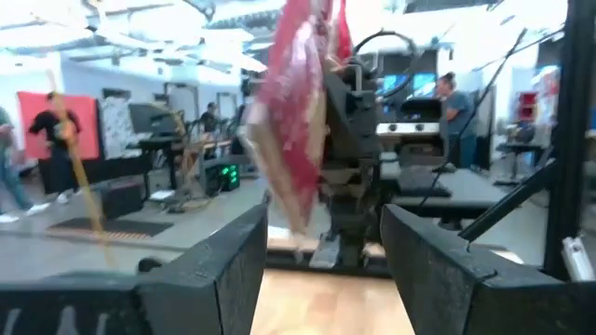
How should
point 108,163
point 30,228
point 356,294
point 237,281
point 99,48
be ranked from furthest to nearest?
point 99,48 → point 108,163 → point 30,228 → point 356,294 → point 237,281

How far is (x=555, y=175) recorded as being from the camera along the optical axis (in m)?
0.504

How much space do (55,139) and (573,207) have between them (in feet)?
17.589

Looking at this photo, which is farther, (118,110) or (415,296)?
(118,110)

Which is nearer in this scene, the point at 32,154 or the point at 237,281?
the point at 237,281

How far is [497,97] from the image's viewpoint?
4.719m

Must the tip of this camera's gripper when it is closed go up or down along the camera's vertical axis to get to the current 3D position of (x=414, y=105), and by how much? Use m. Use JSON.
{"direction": "up", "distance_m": 0.073}

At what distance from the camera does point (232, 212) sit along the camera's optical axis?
3.978 metres

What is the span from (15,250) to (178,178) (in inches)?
82.94

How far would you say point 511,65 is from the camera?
469.1 cm

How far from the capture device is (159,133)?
4.484 m

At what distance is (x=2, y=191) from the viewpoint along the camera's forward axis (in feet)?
12.860

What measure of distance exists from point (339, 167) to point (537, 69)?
18.833ft

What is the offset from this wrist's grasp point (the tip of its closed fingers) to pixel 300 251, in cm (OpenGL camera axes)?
(-1.1, -16.8, -58.6)

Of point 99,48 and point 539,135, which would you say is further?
point 99,48

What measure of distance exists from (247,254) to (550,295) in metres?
0.061

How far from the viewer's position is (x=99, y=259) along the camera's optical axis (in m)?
2.672

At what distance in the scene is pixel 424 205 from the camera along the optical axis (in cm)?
91.3

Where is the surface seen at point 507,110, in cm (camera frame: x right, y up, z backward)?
(321.7, 94.0, -465.5)

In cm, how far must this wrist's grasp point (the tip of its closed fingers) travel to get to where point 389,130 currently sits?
16.6

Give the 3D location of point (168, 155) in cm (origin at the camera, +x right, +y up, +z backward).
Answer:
(-204.1, 22.7, -463.5)

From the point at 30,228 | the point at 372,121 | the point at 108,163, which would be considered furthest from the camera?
the point at 108,163

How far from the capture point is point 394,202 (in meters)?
0.947

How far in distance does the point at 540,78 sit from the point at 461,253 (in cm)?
569.4

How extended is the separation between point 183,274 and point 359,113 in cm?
20.5

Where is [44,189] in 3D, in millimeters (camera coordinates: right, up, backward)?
(-3684, -270, -4288)

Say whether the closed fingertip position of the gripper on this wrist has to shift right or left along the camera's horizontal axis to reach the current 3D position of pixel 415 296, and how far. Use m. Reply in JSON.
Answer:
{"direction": "right", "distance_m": 0.022}
